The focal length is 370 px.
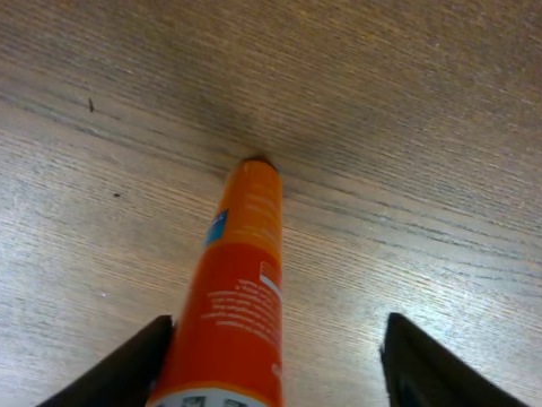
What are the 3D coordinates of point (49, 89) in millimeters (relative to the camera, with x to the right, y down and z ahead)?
(-99, -50, 165)

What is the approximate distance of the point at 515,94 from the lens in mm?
157

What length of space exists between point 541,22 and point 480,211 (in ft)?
0.285

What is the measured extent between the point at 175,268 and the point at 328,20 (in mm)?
145

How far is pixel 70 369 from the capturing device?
24.2 centimetres

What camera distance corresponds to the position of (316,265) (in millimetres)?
199

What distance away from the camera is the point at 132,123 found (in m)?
0.170

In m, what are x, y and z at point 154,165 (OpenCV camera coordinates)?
(-0.056, -0.018, 0.178)

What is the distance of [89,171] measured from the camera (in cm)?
18.1

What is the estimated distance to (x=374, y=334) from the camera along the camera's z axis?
219 mm

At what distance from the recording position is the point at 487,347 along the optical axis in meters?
0.220

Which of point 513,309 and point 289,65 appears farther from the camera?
point 513,309

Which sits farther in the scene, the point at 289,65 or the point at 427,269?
the point at 427,269

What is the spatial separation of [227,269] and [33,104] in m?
0.136

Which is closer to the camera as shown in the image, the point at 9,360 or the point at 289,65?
the point at 289,65

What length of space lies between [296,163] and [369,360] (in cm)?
13.9

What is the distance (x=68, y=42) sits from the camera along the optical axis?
0.513 feet
